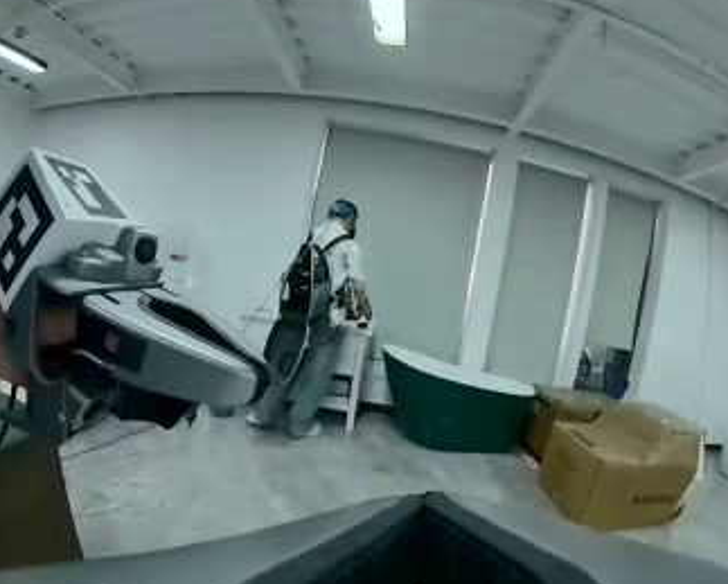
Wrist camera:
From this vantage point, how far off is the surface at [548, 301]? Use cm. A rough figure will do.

302 cm

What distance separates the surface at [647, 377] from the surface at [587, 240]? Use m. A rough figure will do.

1.60 m

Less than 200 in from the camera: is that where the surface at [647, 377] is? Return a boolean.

true

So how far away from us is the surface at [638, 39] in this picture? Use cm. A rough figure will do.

148 cm

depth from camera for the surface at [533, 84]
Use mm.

2219 mm

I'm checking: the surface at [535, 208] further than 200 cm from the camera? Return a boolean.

true

